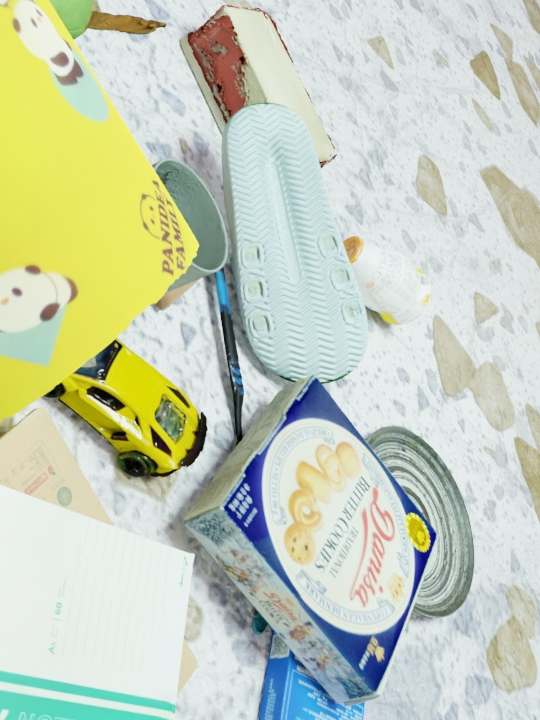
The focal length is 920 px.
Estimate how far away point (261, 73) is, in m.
0.840
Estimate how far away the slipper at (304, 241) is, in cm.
79.4
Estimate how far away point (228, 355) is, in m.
0.737
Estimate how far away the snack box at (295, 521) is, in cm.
69.9
